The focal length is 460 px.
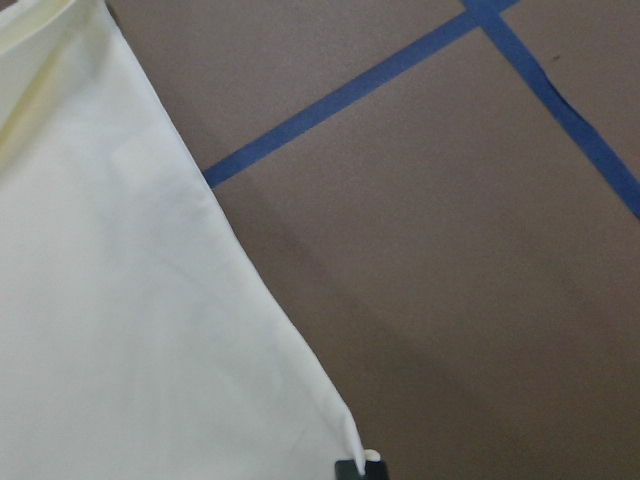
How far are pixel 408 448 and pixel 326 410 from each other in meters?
0.035

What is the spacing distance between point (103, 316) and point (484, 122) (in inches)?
7.43

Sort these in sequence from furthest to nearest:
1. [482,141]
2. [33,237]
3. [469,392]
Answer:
[33,237] > [482,141] > [469,392]

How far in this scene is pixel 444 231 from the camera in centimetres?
19.3

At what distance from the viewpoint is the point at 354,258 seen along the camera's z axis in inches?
7.76

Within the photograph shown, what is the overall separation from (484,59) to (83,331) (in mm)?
217

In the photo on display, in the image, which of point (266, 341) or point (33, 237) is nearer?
point (266, 341)

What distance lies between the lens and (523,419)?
0.174m

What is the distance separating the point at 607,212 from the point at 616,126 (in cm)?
3.8

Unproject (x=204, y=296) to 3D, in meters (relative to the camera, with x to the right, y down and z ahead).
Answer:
(-0.051, 0.025, 0.201)

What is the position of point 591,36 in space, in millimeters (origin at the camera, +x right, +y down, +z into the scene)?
(118, -89, 202)

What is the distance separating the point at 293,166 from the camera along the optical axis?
0.211 m

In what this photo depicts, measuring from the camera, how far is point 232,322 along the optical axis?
19.6cm

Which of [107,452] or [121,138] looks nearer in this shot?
[107,452]

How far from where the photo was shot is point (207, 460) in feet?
0.611

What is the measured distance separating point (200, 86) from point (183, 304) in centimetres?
10.7

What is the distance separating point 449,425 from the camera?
6.98 inches

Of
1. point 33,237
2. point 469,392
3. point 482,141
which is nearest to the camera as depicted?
point 469,392

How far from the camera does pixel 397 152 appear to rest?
204mm

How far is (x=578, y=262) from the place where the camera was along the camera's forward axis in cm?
18.2

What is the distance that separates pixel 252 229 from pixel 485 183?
0.103 m

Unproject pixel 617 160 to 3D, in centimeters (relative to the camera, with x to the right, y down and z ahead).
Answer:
(12.1, -3.2, 18.8)

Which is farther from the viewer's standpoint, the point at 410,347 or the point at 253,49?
the point at 253,49
